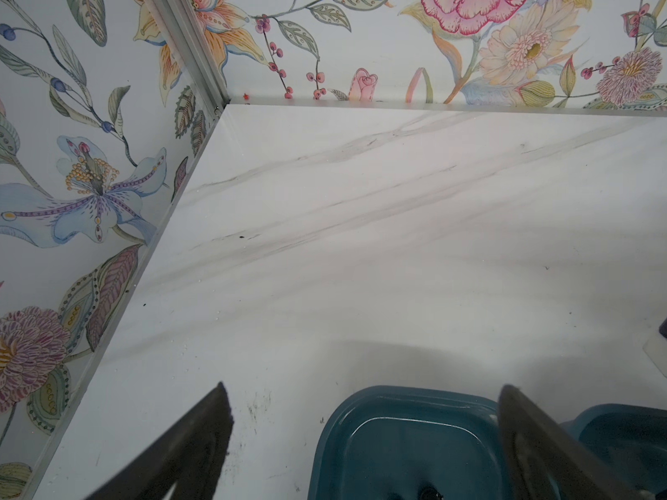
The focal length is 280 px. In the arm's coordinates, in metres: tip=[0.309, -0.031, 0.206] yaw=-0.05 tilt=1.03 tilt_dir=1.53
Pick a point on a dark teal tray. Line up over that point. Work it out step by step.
Dark teal tray: at (403, 438)
Going straight down, the gripper lands at: (366, 424)
Offset right in the picture ≈ 0.033 m
Offset up in the picture ≈ -0.010 m
Picture right, in the arm's axes = (cos(yaw), sin(yaw)) = (cos(-0.05), sin(-0.05)) = (0.999, -0.050)
Picture up, in the arm's axes = (-sin(yaw), cos(yaw)) = (0.050, 0.999)
Move = offset right × picture right + offset up × picture up = 0.033 × (0.999, -0.050) + (-0.010) × (0.050, 0.999) = (0.032, -0.012) m
New position = tip + move = (0.309, -0.031) + (0.032, -0.012) = (0.341, -0.043) m
Length of the move = √(0.032² + (-0.012)²) = 0.034 m
Lined up before moving (within 0.02 m)? 0.034 ≥ 0.02, so no
